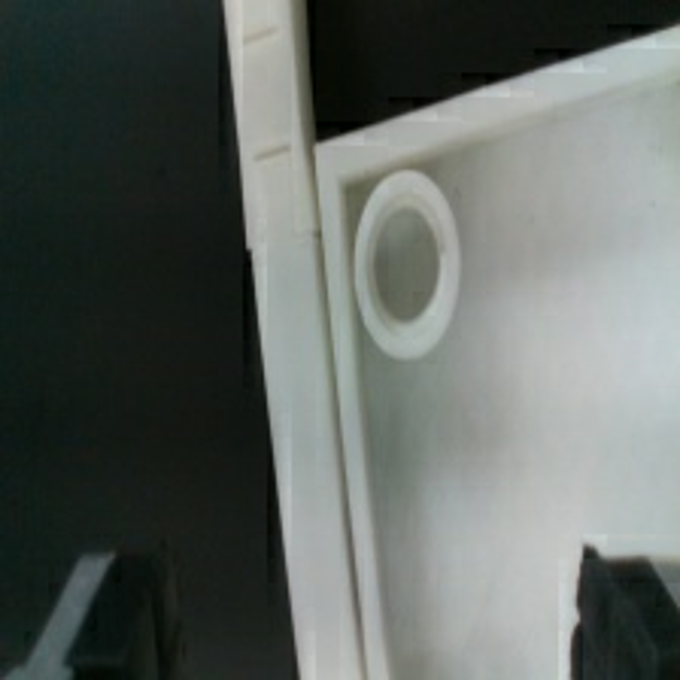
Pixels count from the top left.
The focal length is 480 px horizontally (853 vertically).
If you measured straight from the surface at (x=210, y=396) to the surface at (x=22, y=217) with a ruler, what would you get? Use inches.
It's about 3.4 inches.
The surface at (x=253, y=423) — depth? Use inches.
Looks like 7.3 inches.
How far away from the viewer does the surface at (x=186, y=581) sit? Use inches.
It's about 7.6 inches away.
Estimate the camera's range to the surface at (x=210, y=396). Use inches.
Around 7.4 inches.
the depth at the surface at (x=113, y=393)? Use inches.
7.6 inches.
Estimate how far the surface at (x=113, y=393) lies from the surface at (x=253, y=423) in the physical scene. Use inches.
They're about 2.3 inches apart.
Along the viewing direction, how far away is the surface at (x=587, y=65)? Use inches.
Its depth is about 5.5 inches.
